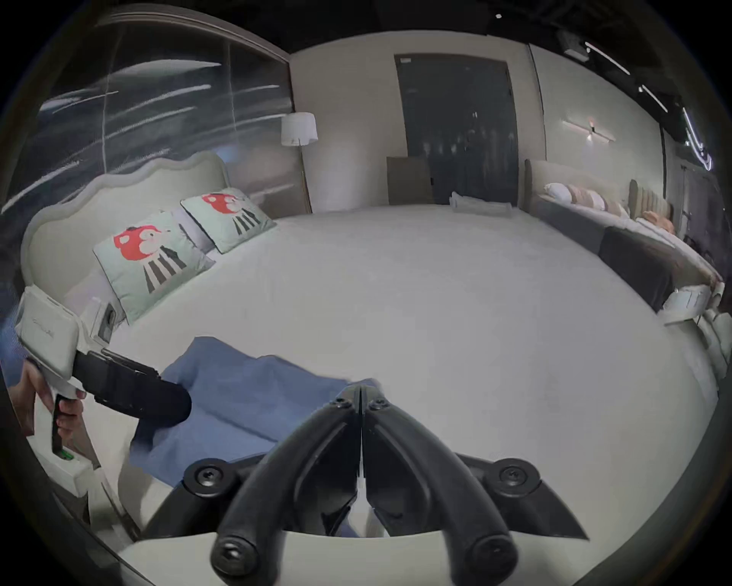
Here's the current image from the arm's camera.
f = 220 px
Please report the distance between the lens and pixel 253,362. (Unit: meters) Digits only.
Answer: 0.274
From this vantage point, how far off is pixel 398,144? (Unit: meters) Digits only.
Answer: 2.204
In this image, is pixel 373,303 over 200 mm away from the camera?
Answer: Yes.
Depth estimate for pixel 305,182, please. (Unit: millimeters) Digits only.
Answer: 2560
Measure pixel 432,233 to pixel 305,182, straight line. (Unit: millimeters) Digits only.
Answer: 2497
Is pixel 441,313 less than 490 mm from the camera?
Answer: Yes.
